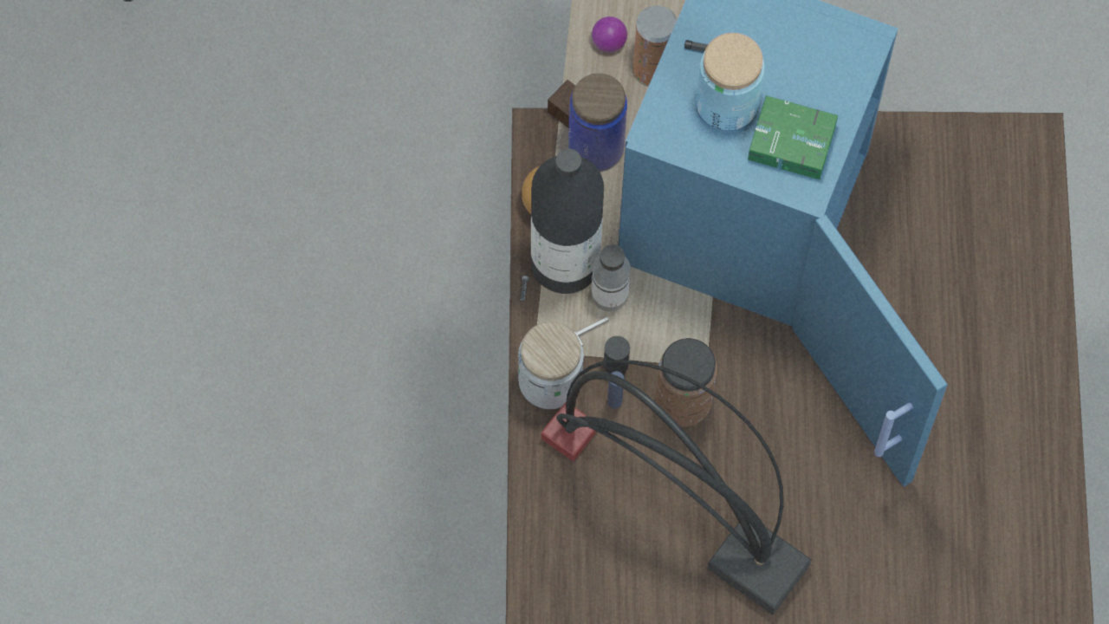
> camera to the spot at 988,107 distance pls
I need it in metres. Answer in a sentence.
From the viewpoint of this photo, the spot at 988,107 is 5.07 m away.
> Give me the range from the camera to the jar near 598,120. I need it in metres. Answer in a sentence.
From the lens, the jar near 598,120 is about 3.87 m away.
> i need the depth for the box near 793,137
I need it in metres. Answer in a sentence.
From the viewpoint of this photo, the box near 793,137 is 3.61 m away.
> How long would a straight line from the spot at 988,107 to the cylinder near 615,393 be? I need it in metres. Answer in a sentence.
The direct distance between the spot at 988,107 and the cylinder near 615,393 works out to 1.46 m.
